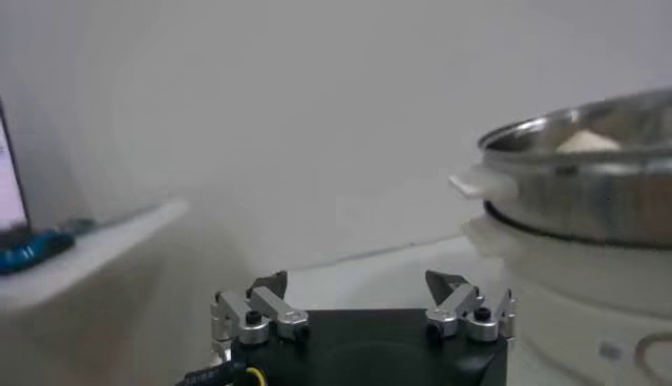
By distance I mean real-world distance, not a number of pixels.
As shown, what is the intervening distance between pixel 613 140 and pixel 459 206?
0.939 feet

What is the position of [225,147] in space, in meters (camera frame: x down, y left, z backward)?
(-0.094, 0.220, -0.665)

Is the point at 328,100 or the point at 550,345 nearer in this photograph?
the point at 550,345

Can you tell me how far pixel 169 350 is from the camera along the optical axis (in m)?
0.775

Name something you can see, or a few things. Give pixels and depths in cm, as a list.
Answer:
- steamer (588, 168): 24.5 cm

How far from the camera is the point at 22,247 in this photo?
35.6 centimetres

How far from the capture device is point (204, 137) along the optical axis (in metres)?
0.663

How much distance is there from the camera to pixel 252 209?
27.25 inches

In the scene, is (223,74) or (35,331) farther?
(35,331)

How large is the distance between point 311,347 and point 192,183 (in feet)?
2.017

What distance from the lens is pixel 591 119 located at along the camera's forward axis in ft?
1.424

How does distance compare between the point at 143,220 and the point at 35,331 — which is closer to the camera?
the point at 143,220

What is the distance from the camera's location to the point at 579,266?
0.277m

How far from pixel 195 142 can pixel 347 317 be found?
593mm

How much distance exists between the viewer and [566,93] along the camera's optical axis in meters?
0.613

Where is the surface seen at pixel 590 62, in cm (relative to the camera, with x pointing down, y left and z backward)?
(-23.5, -44.1, -59.8)

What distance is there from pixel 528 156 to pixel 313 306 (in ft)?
1.321

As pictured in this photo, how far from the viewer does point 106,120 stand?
26.06 inches
